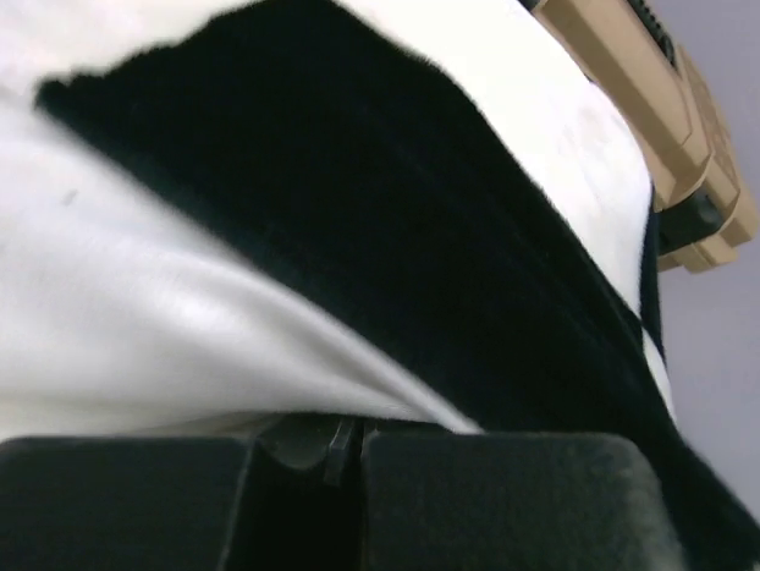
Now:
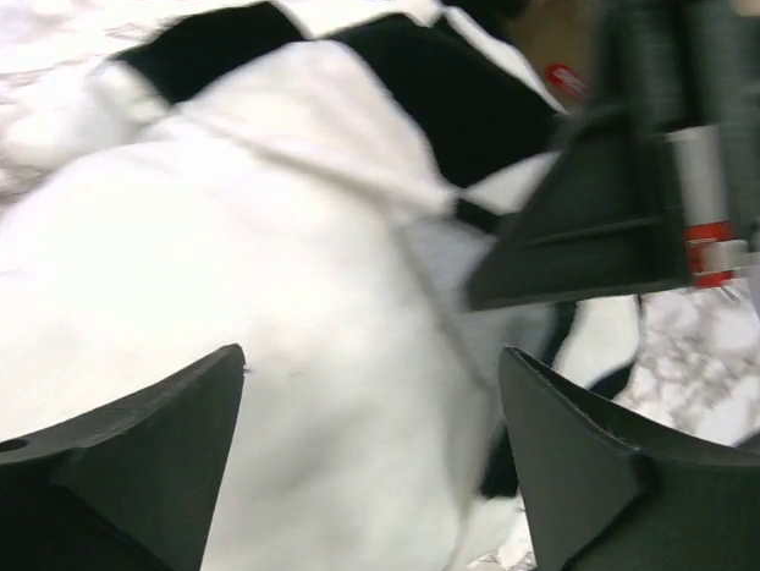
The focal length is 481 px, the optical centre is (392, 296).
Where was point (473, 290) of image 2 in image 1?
moved
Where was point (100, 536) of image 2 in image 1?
on the gripper
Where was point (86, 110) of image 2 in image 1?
out of view
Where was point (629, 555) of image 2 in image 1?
on the gripper
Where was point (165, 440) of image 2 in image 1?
on the gripper
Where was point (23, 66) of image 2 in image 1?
out of view
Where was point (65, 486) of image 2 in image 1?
on the gripper
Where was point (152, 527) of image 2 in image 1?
on the gripper
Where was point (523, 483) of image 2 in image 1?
on the gripper
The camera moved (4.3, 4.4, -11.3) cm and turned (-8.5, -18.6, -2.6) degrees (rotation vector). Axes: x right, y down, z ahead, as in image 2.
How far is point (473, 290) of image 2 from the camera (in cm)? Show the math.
Match in image 1: it moved, so can't triangulate
Estimated depth ≈ 20.0 cm
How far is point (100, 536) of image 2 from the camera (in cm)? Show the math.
Match in image 1: it moves with the camera, so can't triangulate
Estimated depth ≈ 7.6 cm
